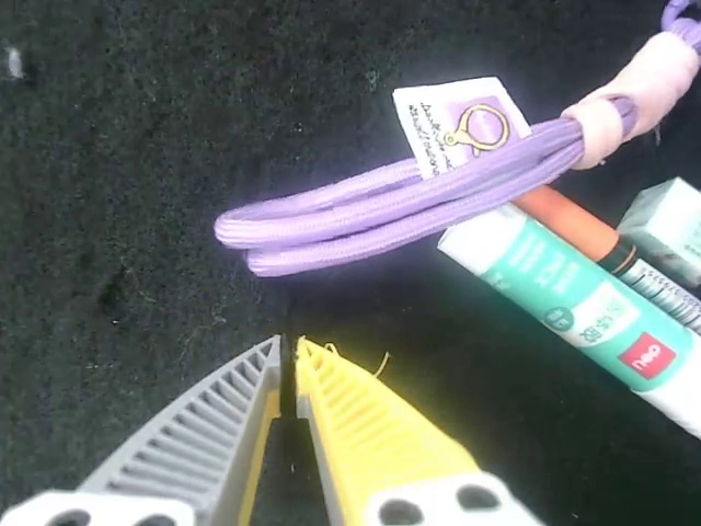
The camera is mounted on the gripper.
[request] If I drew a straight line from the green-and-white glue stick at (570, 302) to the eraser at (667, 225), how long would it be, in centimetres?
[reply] 3 cm
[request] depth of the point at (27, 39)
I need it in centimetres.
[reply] 15 cm
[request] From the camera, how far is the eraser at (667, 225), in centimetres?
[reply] 13 cm
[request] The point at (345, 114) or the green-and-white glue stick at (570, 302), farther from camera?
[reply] the point at (345, 114)
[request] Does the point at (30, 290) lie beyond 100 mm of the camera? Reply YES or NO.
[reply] YES
